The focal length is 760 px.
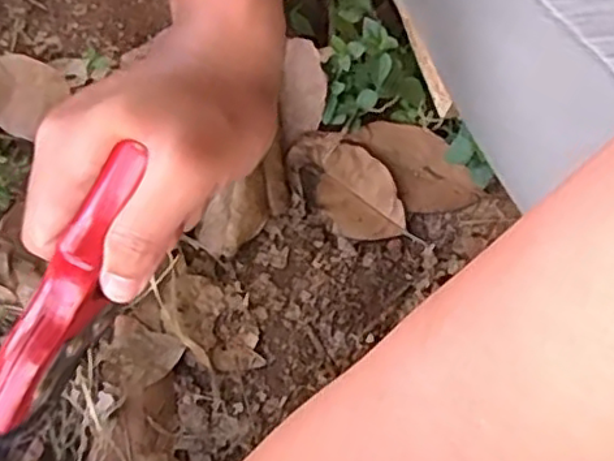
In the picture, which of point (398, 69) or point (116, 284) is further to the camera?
point (398, 69)

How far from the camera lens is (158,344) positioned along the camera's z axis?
1.810ft

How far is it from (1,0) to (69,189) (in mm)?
439

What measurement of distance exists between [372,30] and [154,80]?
31.7 centimetres

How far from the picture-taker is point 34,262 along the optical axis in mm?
546

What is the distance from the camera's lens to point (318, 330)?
22.78 inches

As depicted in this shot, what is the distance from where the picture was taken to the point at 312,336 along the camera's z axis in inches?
22.70

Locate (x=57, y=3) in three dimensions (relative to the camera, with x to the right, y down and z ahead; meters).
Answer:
(-0.217, -0.196, 0.646)

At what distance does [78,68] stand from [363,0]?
0.784 feet

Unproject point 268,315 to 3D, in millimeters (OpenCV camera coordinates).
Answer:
(-31, 66, 578)

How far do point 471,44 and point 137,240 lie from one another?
0.579 ft

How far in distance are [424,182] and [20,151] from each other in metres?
0.320

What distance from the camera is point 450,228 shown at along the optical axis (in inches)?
23.77

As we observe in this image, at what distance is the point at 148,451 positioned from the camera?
53.4cm

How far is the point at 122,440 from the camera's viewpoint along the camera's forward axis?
20.88 inches

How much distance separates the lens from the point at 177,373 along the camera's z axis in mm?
557

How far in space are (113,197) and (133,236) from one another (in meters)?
0.025

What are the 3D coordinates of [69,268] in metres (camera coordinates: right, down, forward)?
(-0.091, 0.015, 0.284)

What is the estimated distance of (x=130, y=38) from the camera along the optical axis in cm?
63.7
